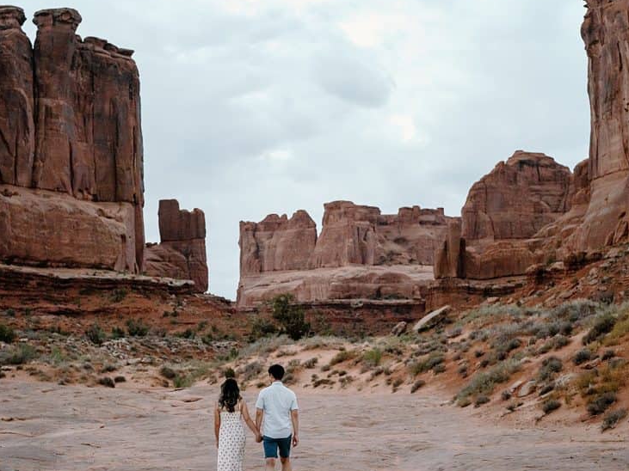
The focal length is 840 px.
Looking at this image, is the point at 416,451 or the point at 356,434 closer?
the point at 416,451

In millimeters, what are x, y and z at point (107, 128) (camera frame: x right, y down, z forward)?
(-14089, -7310, 56657)

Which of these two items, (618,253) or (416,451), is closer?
(416,451)

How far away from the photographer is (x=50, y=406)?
20.3 metres

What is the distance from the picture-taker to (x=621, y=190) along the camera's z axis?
42582 millimetres

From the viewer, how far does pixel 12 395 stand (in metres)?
21.5

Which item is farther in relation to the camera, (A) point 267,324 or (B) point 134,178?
(B) point 134,178

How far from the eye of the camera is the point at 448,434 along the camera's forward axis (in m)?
14.5

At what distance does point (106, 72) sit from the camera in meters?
56.9

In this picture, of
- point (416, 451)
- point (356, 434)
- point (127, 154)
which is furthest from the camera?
point (127, 154)

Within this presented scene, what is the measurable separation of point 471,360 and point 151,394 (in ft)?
31.2

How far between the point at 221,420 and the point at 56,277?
40.1 metres

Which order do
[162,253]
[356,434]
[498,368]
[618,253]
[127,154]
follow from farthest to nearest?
[162,253] > [127,154] > [618,253] > [498,368] > [356,434]

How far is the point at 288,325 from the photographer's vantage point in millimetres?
43046

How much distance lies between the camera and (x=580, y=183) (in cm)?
6124

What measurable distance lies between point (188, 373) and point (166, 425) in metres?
13.4

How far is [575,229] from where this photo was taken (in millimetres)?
49128

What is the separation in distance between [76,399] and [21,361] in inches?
246

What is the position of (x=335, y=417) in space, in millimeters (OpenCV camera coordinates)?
(443, 3919, 17973)

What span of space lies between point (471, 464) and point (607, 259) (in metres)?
27.7

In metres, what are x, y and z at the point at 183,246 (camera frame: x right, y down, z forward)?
(-12.49, 1.03, 79.42)

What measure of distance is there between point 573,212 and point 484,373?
37.4 m

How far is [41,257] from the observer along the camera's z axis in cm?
4841
